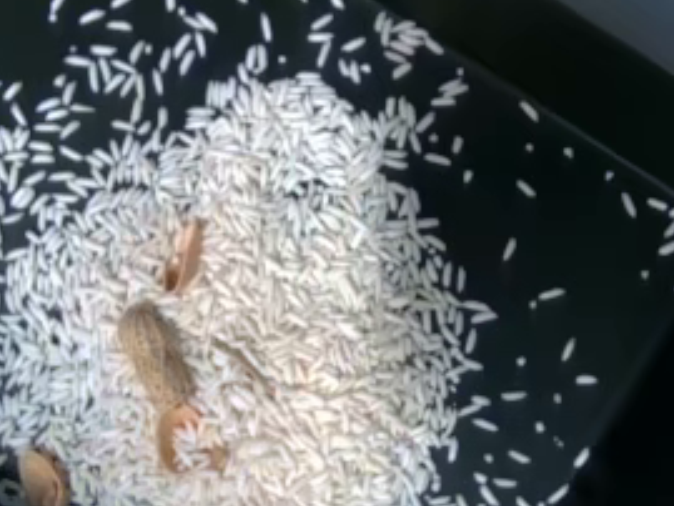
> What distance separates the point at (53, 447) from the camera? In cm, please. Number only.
21.5
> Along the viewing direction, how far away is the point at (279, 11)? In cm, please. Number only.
21.6
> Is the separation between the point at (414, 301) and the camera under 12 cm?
no
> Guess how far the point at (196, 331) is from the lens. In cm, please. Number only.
21.2
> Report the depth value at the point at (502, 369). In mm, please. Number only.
214
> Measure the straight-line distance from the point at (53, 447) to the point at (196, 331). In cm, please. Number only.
4.9
